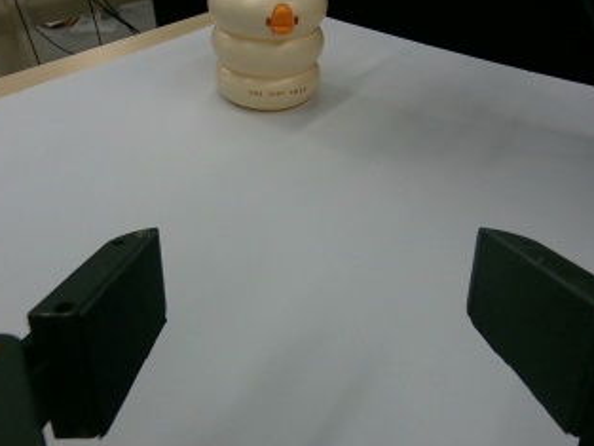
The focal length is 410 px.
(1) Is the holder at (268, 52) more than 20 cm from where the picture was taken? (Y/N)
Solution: Y
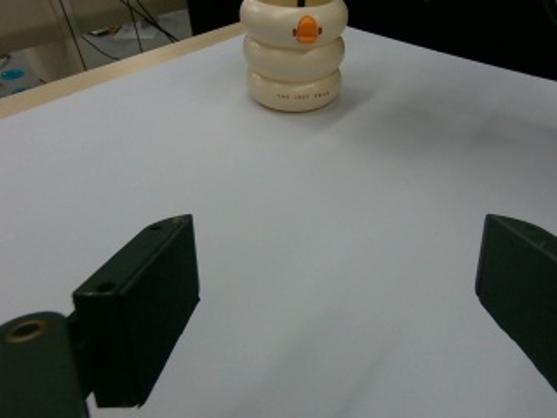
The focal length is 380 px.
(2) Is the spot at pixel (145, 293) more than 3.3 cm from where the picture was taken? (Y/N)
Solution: Y
